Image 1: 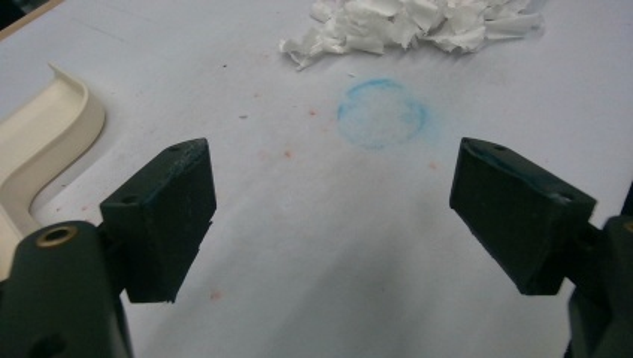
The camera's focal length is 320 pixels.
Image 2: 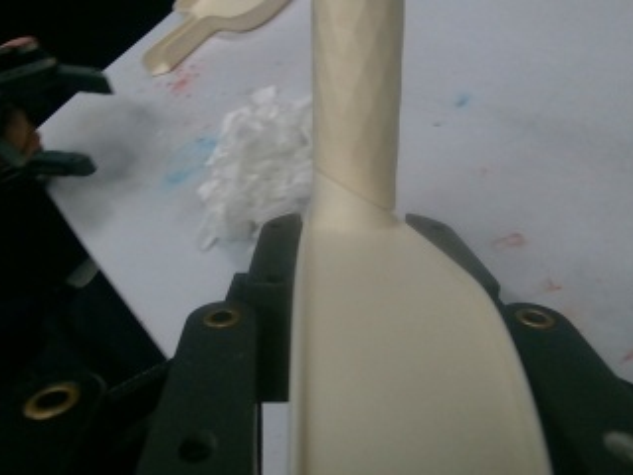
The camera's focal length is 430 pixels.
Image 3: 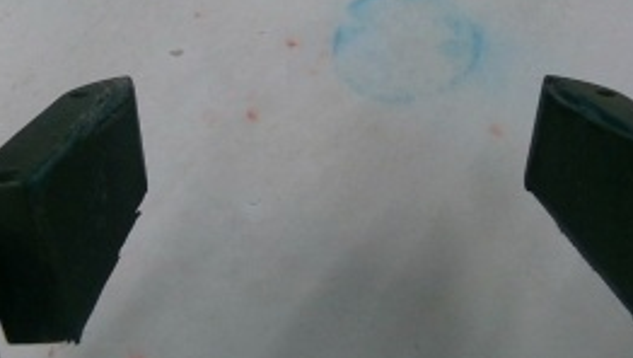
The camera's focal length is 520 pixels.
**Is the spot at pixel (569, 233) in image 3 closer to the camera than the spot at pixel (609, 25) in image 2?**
Yes.

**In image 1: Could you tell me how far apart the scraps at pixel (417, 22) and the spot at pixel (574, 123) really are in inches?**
4.1 inches.

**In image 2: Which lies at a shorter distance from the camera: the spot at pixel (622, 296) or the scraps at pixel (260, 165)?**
The spot at pixel (622, 296).

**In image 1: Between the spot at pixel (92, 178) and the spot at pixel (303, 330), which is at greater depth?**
The spot at pixel (92, 178).

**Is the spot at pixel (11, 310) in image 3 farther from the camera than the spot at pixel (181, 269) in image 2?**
No.

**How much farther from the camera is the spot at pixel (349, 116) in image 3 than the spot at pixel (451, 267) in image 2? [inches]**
2.5 inches.

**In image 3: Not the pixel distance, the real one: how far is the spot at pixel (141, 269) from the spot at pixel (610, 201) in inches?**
4.4 inches.

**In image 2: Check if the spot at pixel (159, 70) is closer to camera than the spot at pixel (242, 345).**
No.

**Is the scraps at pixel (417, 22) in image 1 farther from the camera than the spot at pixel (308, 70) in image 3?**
Yes.

